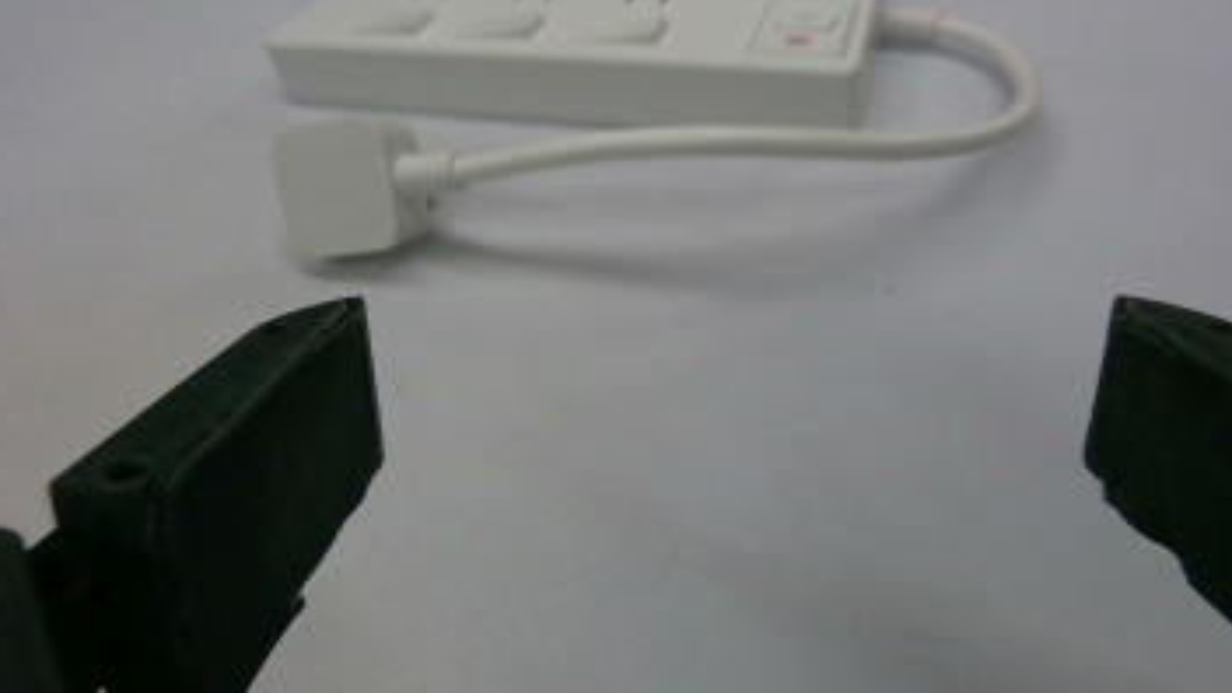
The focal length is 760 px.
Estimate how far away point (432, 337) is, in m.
0.19
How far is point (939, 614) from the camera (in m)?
0.12
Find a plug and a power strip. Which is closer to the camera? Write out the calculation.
Plug: at (351, 211), depth: about 19.7 cm
Power strip: at (596, 36), depth: about 24.0 cm
Compare the depths: 19.7 < 24.0
Closer to the camera: plug
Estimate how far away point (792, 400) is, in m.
0.16
